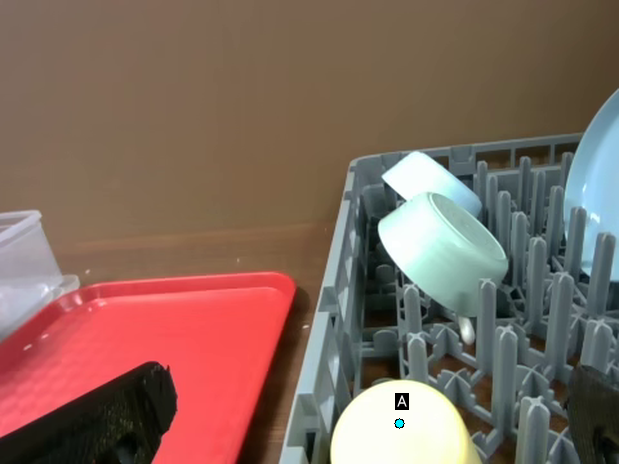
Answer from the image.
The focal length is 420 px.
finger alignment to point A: Right by 1.3 centimetres and down by 7.8 centimetres.
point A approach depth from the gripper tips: 5.7 centimetres.
